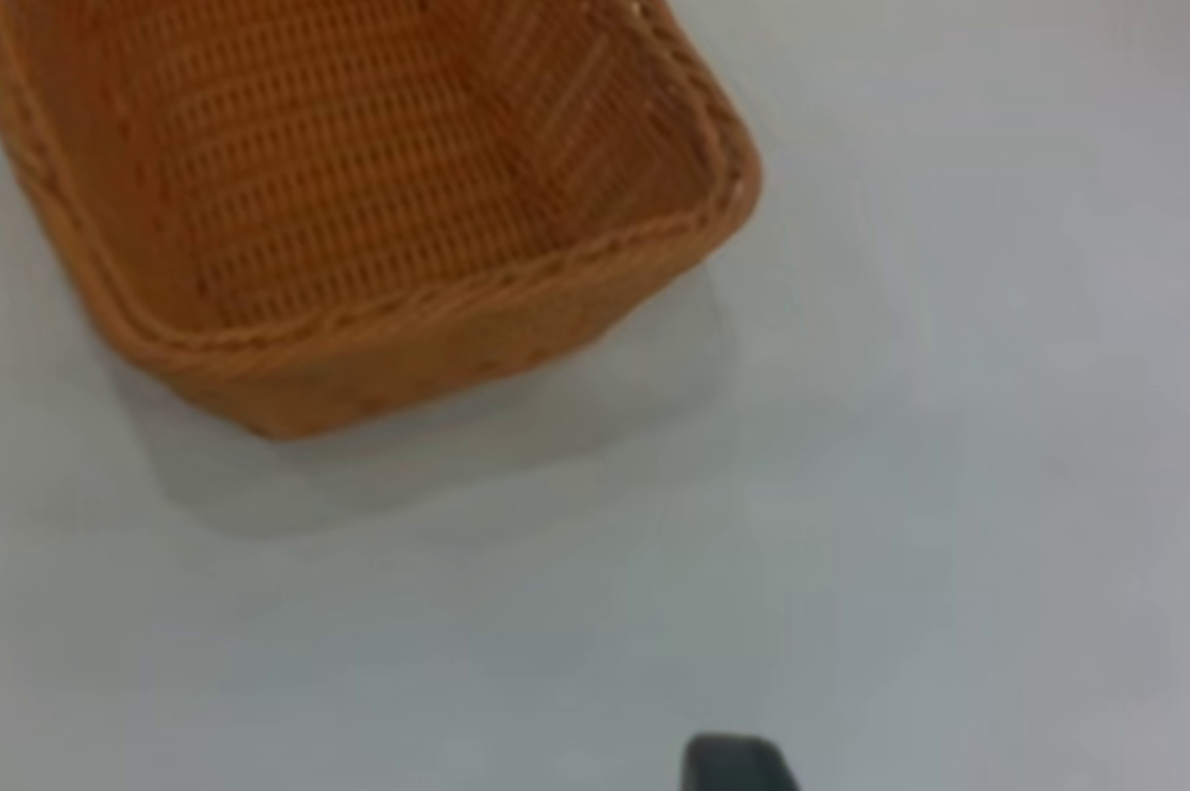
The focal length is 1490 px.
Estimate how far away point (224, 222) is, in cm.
52.0
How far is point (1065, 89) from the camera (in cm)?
57.2
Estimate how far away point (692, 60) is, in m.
0.46
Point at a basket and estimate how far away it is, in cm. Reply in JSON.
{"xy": [367, 138], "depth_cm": 54.2}
